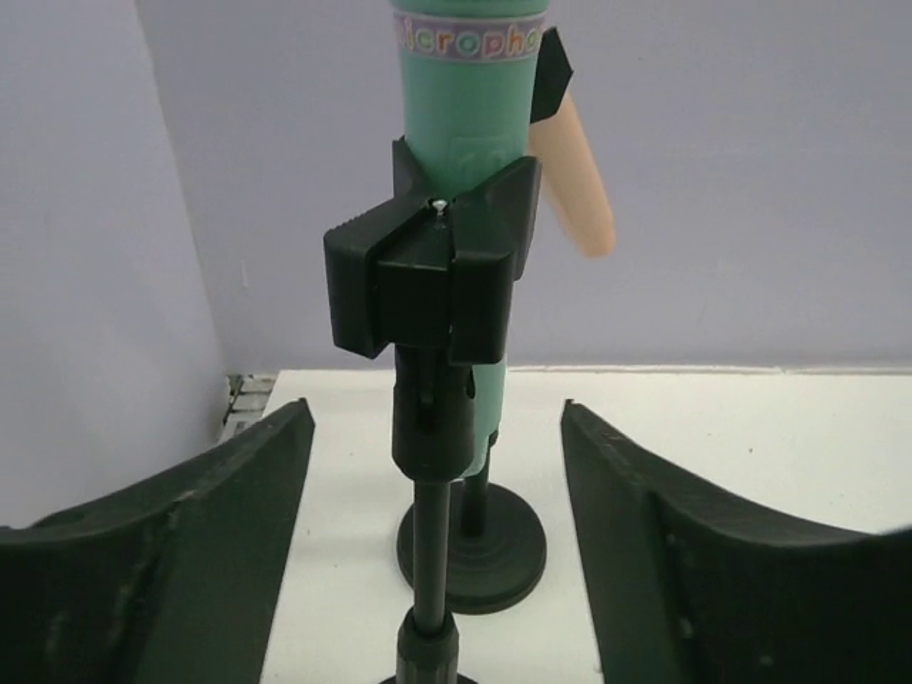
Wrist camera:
From the fingertips, the distance to the small tripod @ (422,270) comes to 53 millimetres.
